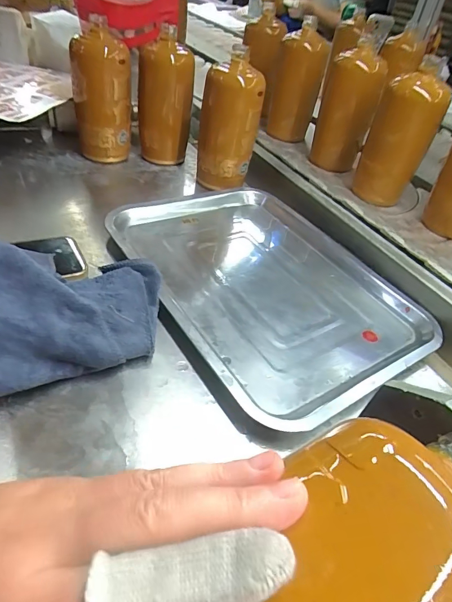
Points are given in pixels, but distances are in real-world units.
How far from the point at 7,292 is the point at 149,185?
1.095 ft

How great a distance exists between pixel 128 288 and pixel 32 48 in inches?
29.38

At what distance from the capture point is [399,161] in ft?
1.891

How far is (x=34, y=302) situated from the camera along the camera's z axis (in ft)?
1.016

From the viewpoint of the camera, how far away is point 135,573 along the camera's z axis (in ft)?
0.378

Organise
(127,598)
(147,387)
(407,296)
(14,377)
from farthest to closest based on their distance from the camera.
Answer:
(407,296) > (147,387) > (14,377) > (127,598)

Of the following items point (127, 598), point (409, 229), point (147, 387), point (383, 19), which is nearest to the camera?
point (127, 598)

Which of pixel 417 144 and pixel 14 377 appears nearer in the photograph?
pixel 14 377

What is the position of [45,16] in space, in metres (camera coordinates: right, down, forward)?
(-0.354, -0.559, 0.757)

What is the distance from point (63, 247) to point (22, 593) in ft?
1.173

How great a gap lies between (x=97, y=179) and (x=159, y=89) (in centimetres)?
19.7

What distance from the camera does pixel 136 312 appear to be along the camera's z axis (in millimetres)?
346

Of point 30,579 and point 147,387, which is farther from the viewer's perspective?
point 147,387

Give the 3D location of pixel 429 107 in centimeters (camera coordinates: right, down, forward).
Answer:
(27.2, -25.8, 51.5)

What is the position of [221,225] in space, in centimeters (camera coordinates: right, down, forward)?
(-0.7, -10.6, 54.4)

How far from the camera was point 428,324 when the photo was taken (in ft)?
1.369

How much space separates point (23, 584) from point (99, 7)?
0.737 m

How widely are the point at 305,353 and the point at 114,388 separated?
18.4 cm

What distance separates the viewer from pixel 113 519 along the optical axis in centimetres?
12.8

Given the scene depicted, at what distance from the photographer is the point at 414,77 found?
1.664 feet

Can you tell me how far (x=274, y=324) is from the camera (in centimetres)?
40.8

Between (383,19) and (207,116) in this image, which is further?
(383,19)

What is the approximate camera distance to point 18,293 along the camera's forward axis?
314mm
